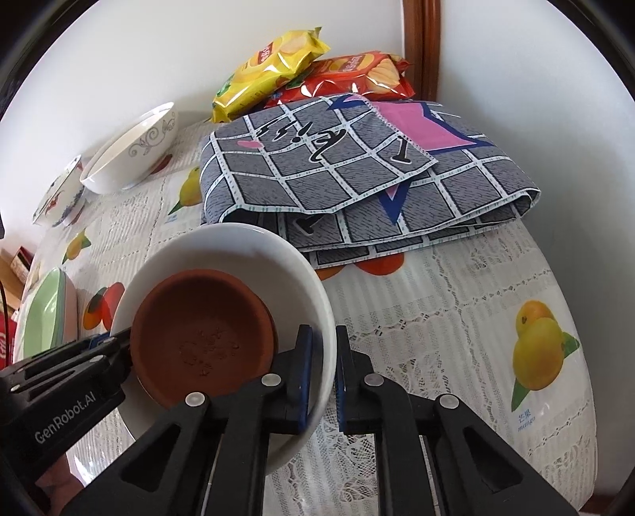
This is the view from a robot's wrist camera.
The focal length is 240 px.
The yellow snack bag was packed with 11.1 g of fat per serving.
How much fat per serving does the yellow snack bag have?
11.1 g
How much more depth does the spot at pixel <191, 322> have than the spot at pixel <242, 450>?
~7.0 cm
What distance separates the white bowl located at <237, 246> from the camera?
~12.0 cm
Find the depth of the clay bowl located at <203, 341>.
~11.5 cm
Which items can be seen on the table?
Bowls, a folded cloth, snack bags, a tablecloth
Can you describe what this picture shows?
A black gripper reaches over a table with a fruit-patterned cloth, where a brown bowl sits inside a larger white bowl near other bowls, a folded gray checked cloth and two snack bags.
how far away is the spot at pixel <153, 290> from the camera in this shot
~10.6 cm
